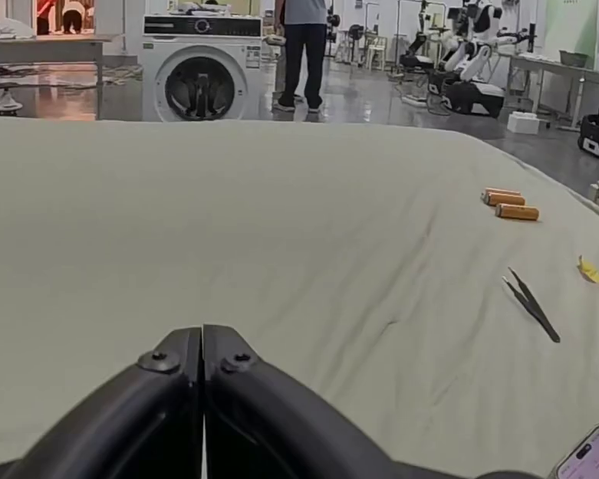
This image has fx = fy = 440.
The point at (504, 123) nearer to the lens than the point at (490, 228)?
Answer: No
I want the depth gap: how far behind the point at (60, 214) is the point at (581, 29)? Give it in centimetres. Number only.
Answer: 351
Tell me how far into the scene the point at (472, 221) sits, measured from the camera. Give it in centimetres. Number only.
Answer: 63
whether the point at (461, 86) is farther from the viewer than the point at (168, 118)
Answer: Yes
